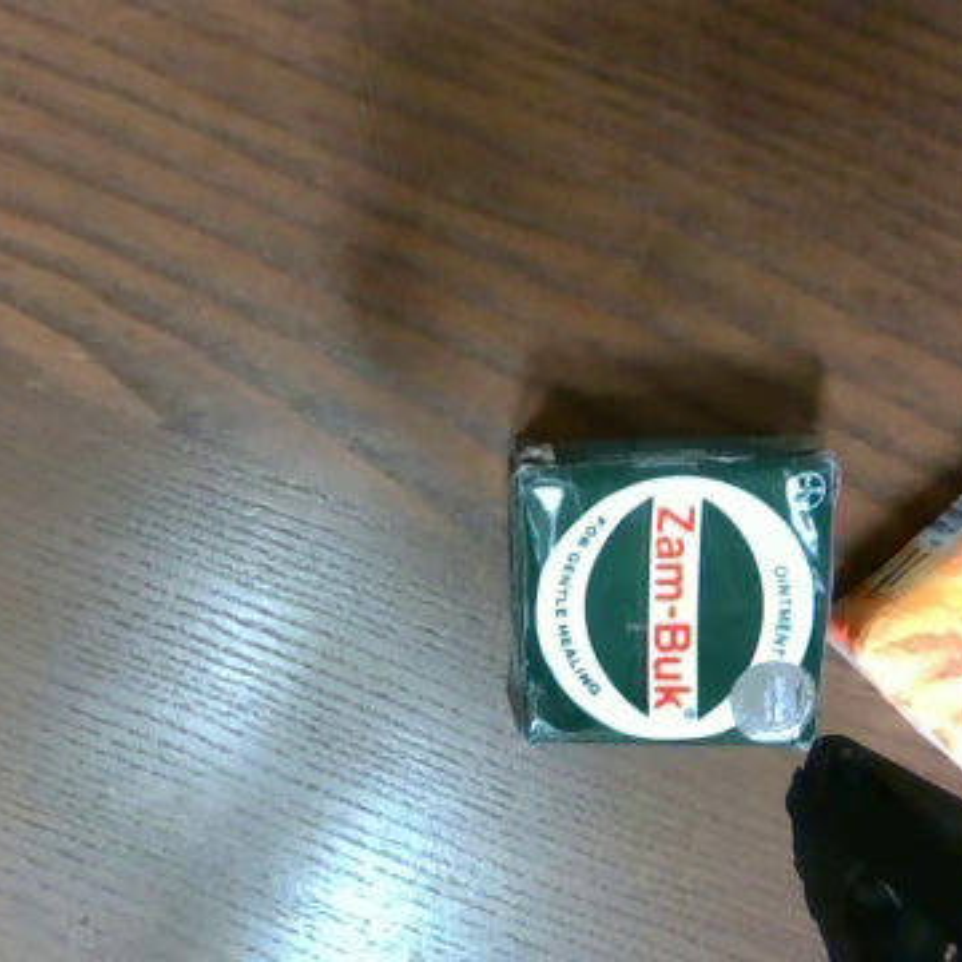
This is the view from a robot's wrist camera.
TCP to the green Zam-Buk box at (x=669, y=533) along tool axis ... 8.0cm
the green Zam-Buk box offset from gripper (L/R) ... right 6.1cm
